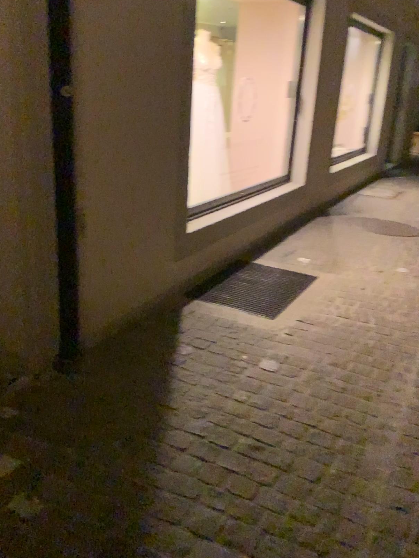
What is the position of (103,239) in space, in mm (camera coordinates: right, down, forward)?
(-513, -192, 2684)

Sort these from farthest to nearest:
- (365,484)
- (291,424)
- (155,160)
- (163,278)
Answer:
(163,278), (155,160), (291,424), (365,484)

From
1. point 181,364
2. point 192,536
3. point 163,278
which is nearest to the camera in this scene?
point 192,536

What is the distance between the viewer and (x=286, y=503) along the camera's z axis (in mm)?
1898

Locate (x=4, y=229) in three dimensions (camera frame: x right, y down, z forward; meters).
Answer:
(-0.94, -0.23, 2.53)

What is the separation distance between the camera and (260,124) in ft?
15.1

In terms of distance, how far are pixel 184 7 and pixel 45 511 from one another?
8.15 feet

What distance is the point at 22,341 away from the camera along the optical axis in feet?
8.45

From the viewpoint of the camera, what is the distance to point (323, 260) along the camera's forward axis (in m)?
4.38

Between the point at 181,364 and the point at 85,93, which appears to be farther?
the point at 181,364

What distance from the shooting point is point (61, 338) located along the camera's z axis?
2541mm

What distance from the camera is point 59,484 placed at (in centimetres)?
189

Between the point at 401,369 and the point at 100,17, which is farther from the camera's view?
the point at 401,369

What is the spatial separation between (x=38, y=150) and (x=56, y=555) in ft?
4.73

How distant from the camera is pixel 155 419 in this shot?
2.27 meters

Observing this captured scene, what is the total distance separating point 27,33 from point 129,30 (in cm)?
59

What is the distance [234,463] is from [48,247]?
3.78ft

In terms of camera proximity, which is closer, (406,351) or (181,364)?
(181,364)

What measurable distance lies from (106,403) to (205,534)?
78 cm

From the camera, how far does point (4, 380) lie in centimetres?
247

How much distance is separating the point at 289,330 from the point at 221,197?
1.33 metres

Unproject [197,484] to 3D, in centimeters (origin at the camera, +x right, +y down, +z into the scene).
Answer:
(-4, 71, 195)

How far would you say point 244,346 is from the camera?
2951mm
